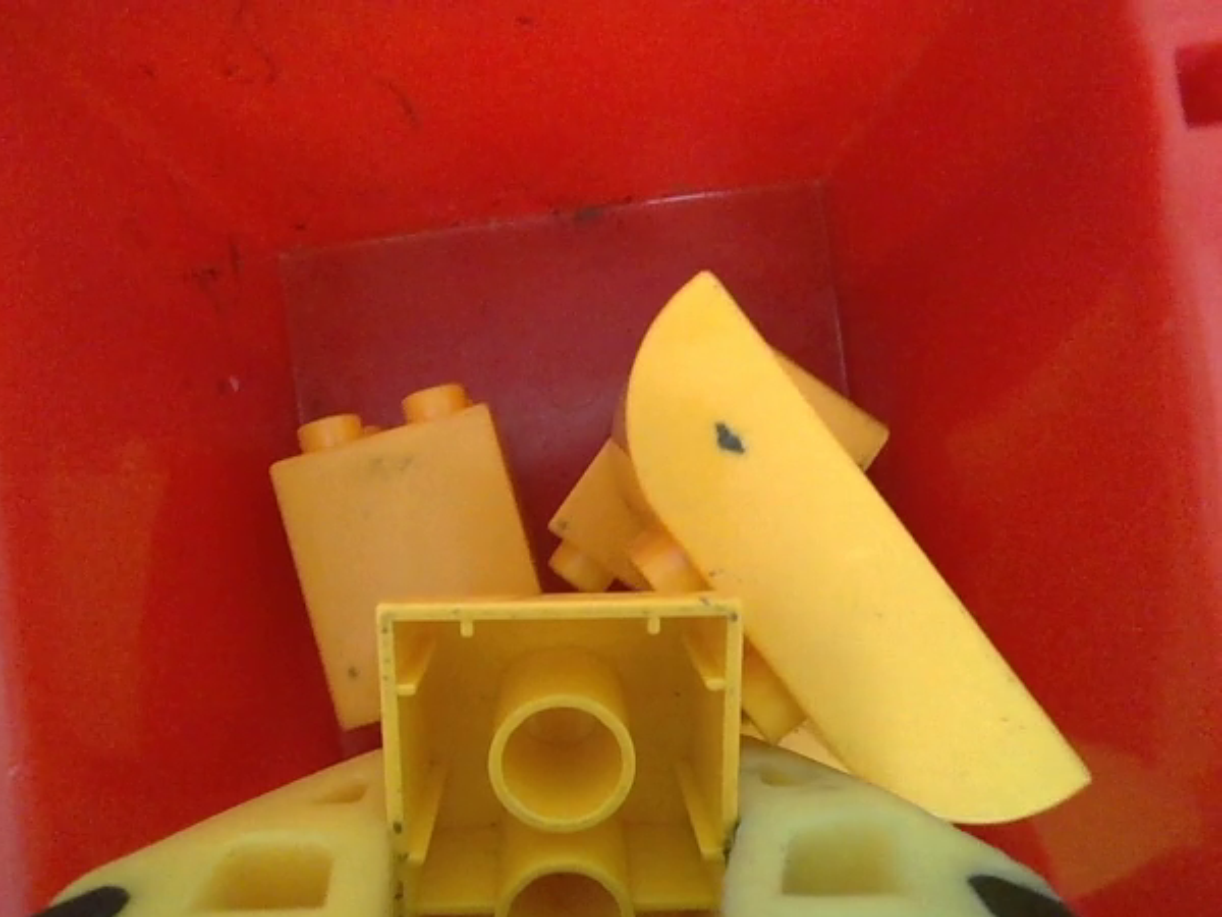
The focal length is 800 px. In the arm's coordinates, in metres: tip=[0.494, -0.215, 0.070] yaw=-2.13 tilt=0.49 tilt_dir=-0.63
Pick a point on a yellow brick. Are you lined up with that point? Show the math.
Yellow brick: pixel (561, 765)
Spot straight below the gripper: (570, 787)
Gap right in the picture ≈ -0.002 m
Gap up in the picture ≈ 0.007 m
Picture right, in the arm's axes = (cos(yaw), sin(yaw)) = (cos(-2.13), sin(-2.13)) = (-0.531, -0.848)
Picture up, in the arm's axes = (-sin(yaw), cos(yaw)) = (0.848, -0.531)
Move = gap right * picture right + gap up * picture up = -0.002 * (-0.531, -0.848) + 0.007 * (0.848, -0.531) = (0.007, -0.002) m
New position = tip + move = (0.494, -0.215) + (0.007, -0.002) = (0.501, -0.217) m
Length of the move = sqrt(0.007^2 + (-0.002)^2) = 0.007 m
Lined up (within 0.02 m)? 0.007 < 0.02, so yes
